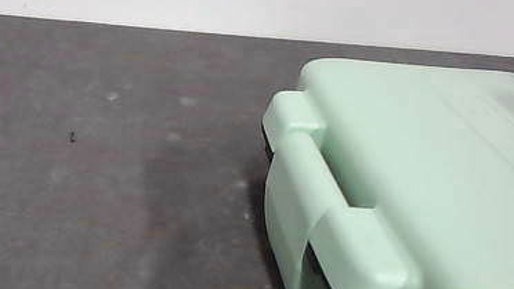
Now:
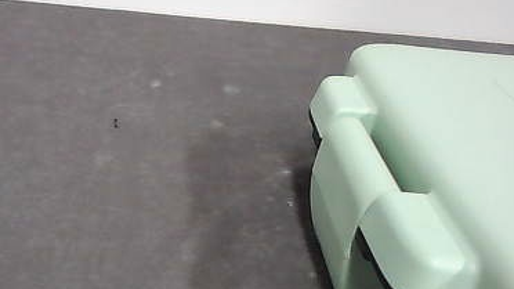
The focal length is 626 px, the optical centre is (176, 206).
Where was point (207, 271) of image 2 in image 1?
[164, 286]
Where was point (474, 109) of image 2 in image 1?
[418, 123]
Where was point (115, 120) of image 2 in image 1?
[72, 135]
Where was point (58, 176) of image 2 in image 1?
[14, 193]
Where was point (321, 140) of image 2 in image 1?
[273, 154]
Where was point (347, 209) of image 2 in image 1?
[298, 223]
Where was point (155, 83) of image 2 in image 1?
[112, 96]
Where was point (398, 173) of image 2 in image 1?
[346, 187]
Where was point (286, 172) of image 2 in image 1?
[242, 184]
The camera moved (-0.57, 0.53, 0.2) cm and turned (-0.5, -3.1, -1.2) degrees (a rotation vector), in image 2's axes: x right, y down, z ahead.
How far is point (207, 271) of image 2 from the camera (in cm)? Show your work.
Match in image 1: (164, 286)
Lens distortion: small
Corrected for the turn = (164, 286) rotated by (0.5, 3.1, 1.2) degrees = (196, 281)
Parallax in x = 196 - 207 = -11 px
Pixels from centre = 196 - 176 = 20 px
Depth = (focal length * move right - pixels from centre * move ahead) / parallax = (626 * (-0.57) - 20 * 0.2) / (-11) = (-356.82 - 4) / (-11) = -360.82 / (-11) = 32.8 cm
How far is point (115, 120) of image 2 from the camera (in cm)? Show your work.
Match in image 1: (72, 135)
Lens distortion: small
Corrected for the turn = (72, 135) rotated by (0.5, 3.1, 1.2) degrees = (108, 128)
Parallax in y = 128 - 120 = 8 px, too small to triangulate
Depth ≈ 46.3 cm
